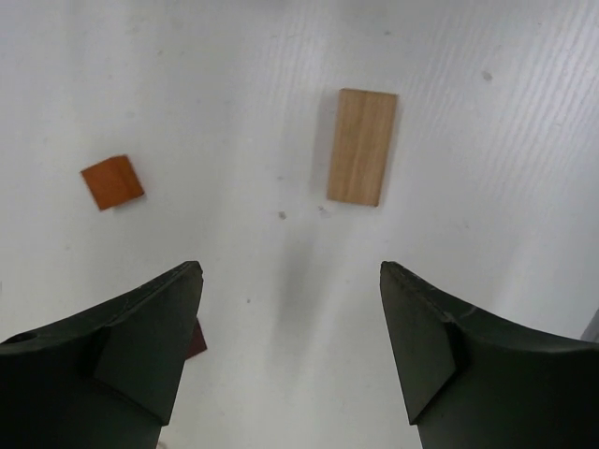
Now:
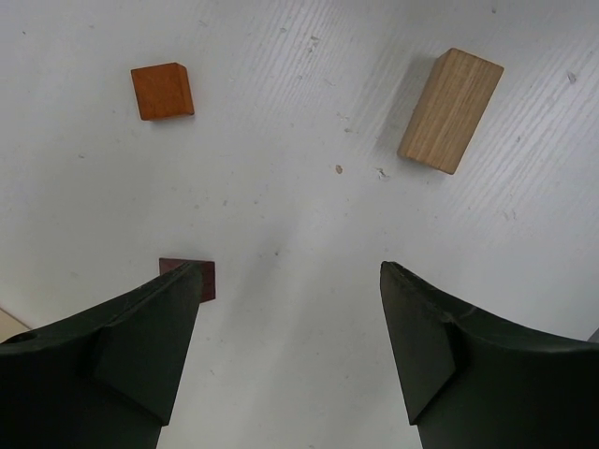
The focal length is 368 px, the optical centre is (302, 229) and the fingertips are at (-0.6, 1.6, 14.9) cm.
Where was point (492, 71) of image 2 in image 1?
[386, 100]
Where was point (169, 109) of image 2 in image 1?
[118, 196]
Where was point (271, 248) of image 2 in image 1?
[243, 297]
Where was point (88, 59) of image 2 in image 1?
[47, 169]
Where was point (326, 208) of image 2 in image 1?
[281, 252]
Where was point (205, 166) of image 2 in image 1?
[167, 236]
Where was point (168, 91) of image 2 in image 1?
[112, 181]
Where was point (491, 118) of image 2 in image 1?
[408, 141]
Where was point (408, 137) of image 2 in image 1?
[328, 179]
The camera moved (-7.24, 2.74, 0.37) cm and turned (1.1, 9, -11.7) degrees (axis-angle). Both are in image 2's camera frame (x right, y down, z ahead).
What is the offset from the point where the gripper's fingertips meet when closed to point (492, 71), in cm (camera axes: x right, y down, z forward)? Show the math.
Match in image 1: (386, 100)
Lens distortion: small
Without the rotation = (386, 100) rotated by (-1.1, -9, 11.7) degrees = (350, 125)
Disparity in x = 350 - 492 = -142 px
Pixels from centre = 350 - 302 = 48 px
Depth = (focal length × move right - pixels from centre × move ahead) / disparity = (368 × (-7.24) - 48 × 0.37) / (-142) = (-2664.32 - 17.76) / (-142) = -2682.08 / (-142) = 18.9 cm
Right of the camera ≈ 9.9 cm
Down from the camera ≈ -8.2 cm
From the fingertips = (right, down, depth) - fingertips = (9.9, -8.2, 18.9) - (-0.6, 1.6, 14.9) = (10.5, -9.8, 4.0) cm
Is that point where the fingertips would close? no
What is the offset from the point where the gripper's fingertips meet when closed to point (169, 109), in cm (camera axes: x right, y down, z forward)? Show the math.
Match in image 1: (118, 196)
Lens distortion: small
Without the rotation = (118, 196) rotated by (-1.1, -9, 11.7) degrees = (51, 154)
Disparity in x = 51 - 169 = -118 px
Pixels from centre = 51 - 302 = -251 px
Depth = (focal length × move right - pixels from centre × move ahead) / disparity = (368 × (-7.24) - (-251) × 0.37) / (-118) = (-2664.32 - (-92.87)) / (-118) = -2571.45 / (-118) = 21.8 cm
Right of the camera = (x - centre x) × depth / focal length = (169 - 302) × 21.8 / 368 = -7.9 cm
Down from the camera = (y - centre y) × depth / focal length = (109 - 229) × 21.8 / 368 = -7.1 cm
From the fingertips = (right, down, depth) - fingertips = (-7.9, -7.1, 21.8) - (-0.6, 1.6, 14.9) = (-7.3, -8.7, 6.9) cm
Is that point where the fingertips would close? no
